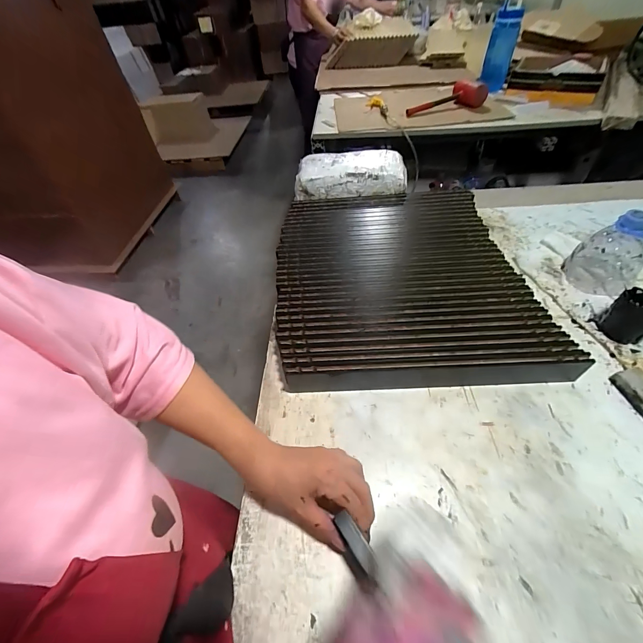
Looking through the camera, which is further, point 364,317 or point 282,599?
point 364,317

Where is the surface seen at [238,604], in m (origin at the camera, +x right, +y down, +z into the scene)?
(-0.080, 0.273, 0.313)

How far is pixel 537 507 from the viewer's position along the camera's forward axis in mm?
351

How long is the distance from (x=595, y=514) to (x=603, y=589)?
66mm

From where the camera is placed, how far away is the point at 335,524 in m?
0.31

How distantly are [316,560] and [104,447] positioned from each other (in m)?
0.27

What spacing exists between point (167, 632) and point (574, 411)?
48.9cm

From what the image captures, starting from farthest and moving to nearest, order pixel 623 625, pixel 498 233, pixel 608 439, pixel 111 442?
pixel 498 233 > pixel 608 439 > pixel 623 625 > pixel 111 442

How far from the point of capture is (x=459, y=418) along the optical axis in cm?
42.0

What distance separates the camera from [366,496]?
0.34 m

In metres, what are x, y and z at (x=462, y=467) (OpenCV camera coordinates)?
(0.167, 0.173, 0.381)

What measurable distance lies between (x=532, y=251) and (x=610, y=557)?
0.50m

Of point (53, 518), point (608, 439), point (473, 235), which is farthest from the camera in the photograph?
point (473, 235)

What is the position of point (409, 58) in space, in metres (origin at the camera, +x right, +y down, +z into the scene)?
(0.509, -1.515, 1.778)

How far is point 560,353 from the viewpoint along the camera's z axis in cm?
41.5

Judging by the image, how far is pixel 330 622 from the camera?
0.30 meters

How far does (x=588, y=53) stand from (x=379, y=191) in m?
1.39

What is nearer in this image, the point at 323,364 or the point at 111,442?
the point at 111,442

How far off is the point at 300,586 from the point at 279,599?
0.071 ft

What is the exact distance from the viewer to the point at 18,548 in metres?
0.13

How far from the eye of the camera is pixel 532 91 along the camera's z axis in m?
1.25

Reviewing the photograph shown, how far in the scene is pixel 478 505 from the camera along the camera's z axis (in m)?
0.35

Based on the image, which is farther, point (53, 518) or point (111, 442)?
point (111, 442)
